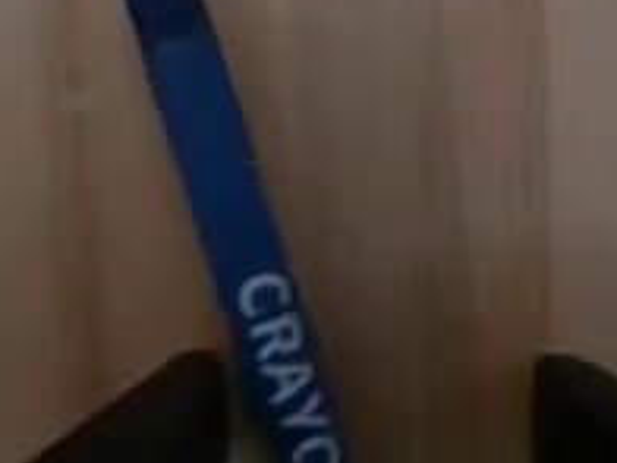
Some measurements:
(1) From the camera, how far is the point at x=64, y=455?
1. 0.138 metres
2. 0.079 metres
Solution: 2
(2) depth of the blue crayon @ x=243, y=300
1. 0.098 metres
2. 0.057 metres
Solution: 1
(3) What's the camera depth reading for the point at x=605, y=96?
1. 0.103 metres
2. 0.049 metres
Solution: 1
